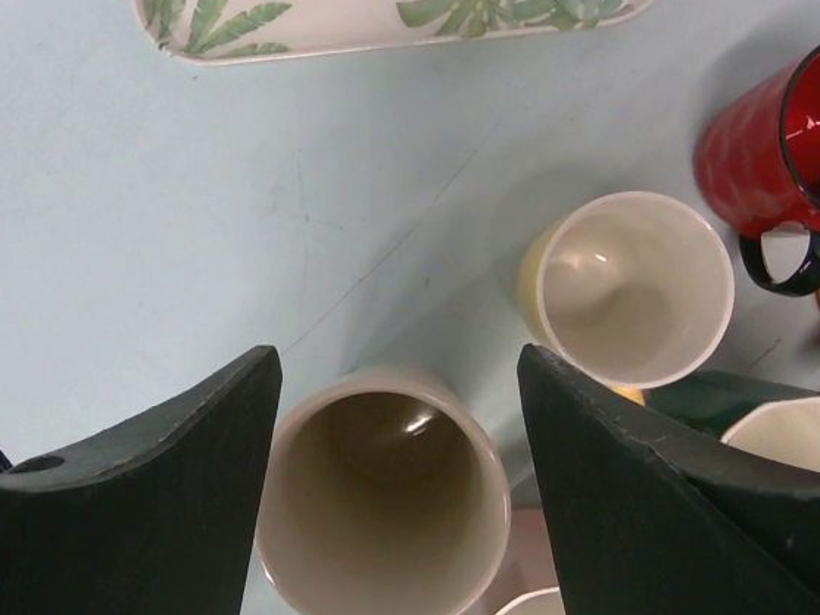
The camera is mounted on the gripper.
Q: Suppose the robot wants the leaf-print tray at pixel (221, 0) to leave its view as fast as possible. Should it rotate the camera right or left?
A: right
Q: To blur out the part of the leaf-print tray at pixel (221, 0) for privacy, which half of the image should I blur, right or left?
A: left
